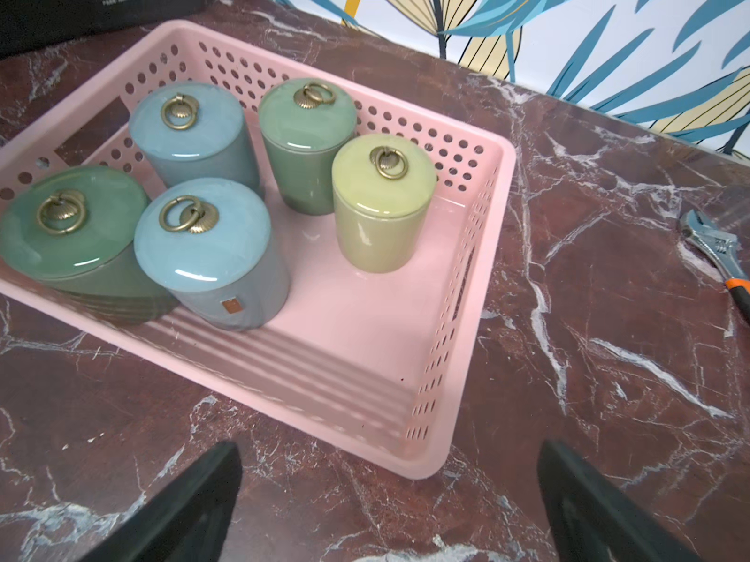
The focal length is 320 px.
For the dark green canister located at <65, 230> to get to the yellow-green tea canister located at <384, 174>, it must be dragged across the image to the right.
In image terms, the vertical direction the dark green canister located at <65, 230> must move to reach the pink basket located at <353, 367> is down.
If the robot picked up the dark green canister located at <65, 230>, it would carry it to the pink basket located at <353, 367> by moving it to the right in the frame.
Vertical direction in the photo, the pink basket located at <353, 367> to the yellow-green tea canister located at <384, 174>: up.
